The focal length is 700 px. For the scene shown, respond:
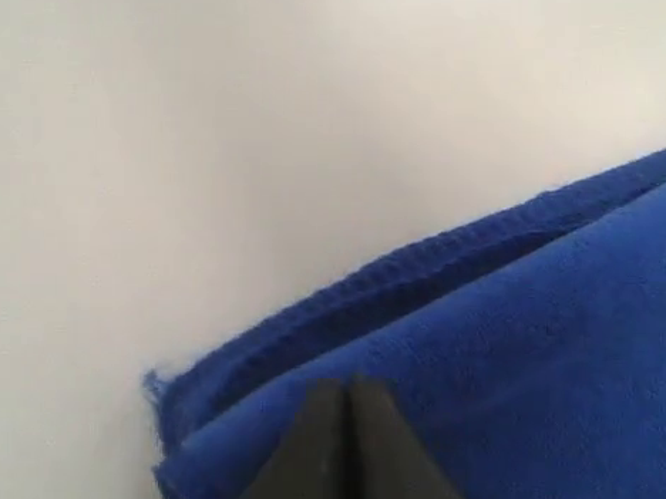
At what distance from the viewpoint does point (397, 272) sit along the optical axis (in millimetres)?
186

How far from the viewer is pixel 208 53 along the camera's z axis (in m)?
0.19

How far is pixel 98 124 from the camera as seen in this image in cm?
18.0

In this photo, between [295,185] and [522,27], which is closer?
[295,185]

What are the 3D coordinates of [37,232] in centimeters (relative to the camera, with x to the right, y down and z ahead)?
(-7.1, -0.4, 17.0)

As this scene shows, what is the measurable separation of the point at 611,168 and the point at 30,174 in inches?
6.54

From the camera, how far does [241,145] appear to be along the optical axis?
19.0cm

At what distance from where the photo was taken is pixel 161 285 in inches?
6.86

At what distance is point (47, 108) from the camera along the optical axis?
0.18m

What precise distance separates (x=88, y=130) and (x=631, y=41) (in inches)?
7.05

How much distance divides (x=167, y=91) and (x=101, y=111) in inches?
0.70

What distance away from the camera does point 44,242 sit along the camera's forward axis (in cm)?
16.9

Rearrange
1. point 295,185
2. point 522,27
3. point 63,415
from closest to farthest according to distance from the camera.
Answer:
point 63,415
point 295,185
point 522,27

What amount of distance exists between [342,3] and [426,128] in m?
0.05

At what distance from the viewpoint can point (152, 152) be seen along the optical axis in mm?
182

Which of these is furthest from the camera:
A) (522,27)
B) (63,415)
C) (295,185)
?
(522,27)

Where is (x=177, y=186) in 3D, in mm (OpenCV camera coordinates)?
(-40, -16, 182)

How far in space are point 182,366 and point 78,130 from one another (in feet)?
0.21

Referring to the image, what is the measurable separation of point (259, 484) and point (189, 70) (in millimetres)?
135

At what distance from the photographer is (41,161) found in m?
0.17

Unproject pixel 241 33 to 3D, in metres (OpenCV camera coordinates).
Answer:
(-0.026, -0.061, 0.199)

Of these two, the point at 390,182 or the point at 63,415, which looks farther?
the point at 390,182

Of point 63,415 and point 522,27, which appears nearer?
point 63,415
